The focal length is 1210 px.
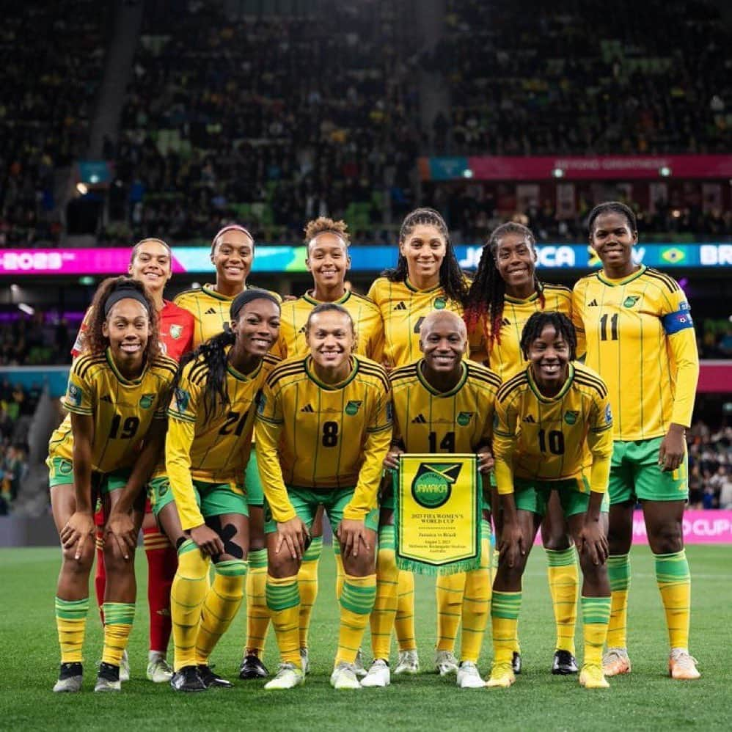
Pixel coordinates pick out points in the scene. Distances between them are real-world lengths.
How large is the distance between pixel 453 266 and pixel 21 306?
2527cm

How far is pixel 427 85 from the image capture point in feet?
117

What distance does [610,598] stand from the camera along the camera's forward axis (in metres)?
6.03

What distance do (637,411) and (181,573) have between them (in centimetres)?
248

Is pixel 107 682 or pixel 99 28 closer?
pixel 107 682

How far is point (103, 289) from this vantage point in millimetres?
6105

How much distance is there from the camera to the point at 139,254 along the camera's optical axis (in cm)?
699

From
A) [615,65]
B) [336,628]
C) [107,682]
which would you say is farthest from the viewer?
[615,65]

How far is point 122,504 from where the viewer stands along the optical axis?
19.5 feet

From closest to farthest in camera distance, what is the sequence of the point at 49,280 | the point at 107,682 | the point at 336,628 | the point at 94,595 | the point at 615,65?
the point at 107,682, the point at 336,628, the point at 94,595, the point at 49,280, the point at 615,65

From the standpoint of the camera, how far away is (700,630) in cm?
858

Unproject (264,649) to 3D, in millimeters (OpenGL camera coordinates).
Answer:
(-622, -1735, -7426)

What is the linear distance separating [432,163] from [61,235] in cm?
936

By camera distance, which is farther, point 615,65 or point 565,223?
point 615,65

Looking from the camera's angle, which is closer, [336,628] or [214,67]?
[336,628]

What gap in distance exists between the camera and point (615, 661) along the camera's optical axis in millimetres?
6352

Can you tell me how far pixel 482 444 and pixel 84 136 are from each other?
29442 mm

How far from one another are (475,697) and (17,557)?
14.6 m

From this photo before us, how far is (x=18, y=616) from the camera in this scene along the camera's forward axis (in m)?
10.2

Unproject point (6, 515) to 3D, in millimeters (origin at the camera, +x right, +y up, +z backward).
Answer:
(-6679, -2790, -22578)

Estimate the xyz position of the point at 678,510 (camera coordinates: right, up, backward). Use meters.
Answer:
(1.62, -0.74, -6.27)

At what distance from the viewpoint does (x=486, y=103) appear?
34500mm

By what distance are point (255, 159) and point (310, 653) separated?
25618mm
